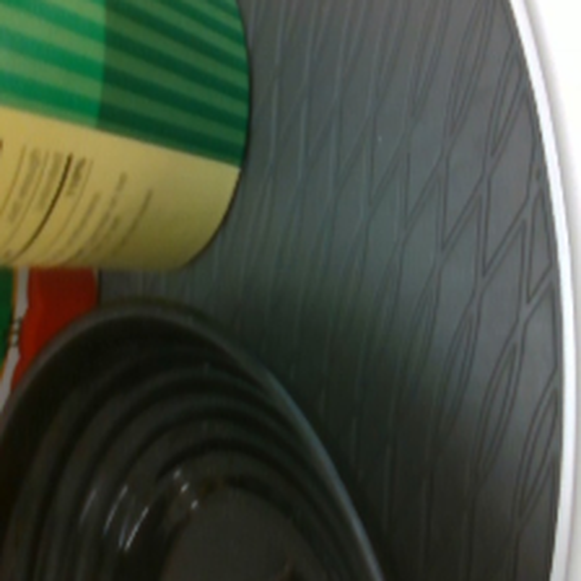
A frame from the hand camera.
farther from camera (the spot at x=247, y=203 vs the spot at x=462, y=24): spot at x=247, y=203
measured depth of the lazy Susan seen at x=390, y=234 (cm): 14.9
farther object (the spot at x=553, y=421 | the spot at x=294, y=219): spot at x=294, y=219
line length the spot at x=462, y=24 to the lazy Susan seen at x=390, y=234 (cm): 3.5
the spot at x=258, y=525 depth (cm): 16.1
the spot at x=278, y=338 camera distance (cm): 16.6
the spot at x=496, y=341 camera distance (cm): 13.7
